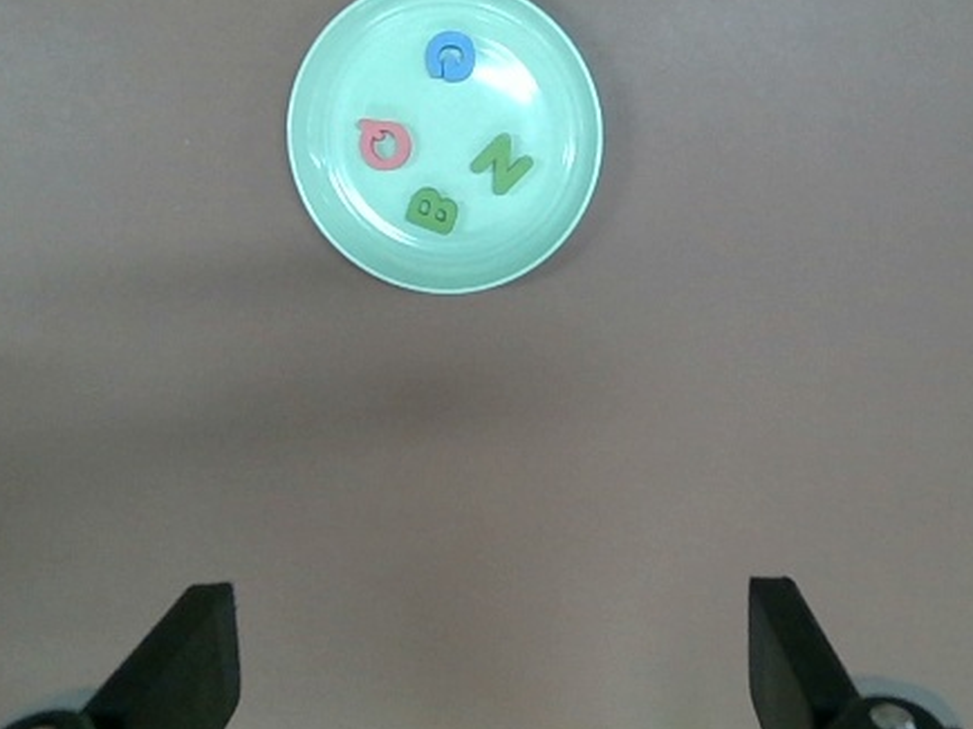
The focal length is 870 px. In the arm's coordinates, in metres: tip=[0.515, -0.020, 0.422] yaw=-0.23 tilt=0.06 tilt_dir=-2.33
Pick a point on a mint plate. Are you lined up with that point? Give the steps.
Mint plate: at (332, 187)
Going straight down, the gripper lands at: (547, 261)
Error right in the picture ≈ -0.137 m
Error up in the picture ≈ 0.052 m
Picture right, in the arm's axes = (cos(yaw), sin(yaw)) = (cos(-0.23), sin(-0.23)) = (0.974, -0.228)
Picture up, in the arm's axes = (-sin(yaw), cos(yaw)) = (0.228, 0.974)
Move = error right · picture right + error up · picture up = -0.137 · (0.974, -0.228) + 0.052 · (0.228, 0.974) = (-0.122, 0.082) m
New position = tip + move = (0.515, -0.020) + (-0.122, 0.082) = (0.393, 0.062) m
Length of the move = √((-0.122)² + 0.082²) = 0.147 m
Lined up (within 0.02 m)? 0.147 ≥ 0.02, so no
